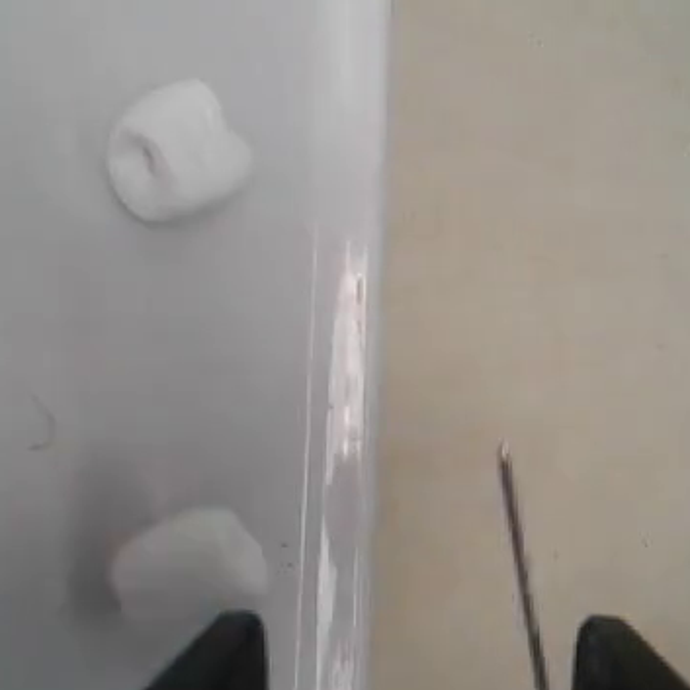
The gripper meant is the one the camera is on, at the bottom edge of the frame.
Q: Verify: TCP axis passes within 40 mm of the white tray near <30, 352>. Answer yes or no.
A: no
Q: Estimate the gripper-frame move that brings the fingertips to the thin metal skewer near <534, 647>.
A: right by 0.043 m, then down by 0.132 m, then forward by 0.207 m
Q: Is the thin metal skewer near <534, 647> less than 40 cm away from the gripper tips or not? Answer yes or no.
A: yes
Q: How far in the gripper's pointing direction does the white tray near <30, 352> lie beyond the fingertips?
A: 0.073 m
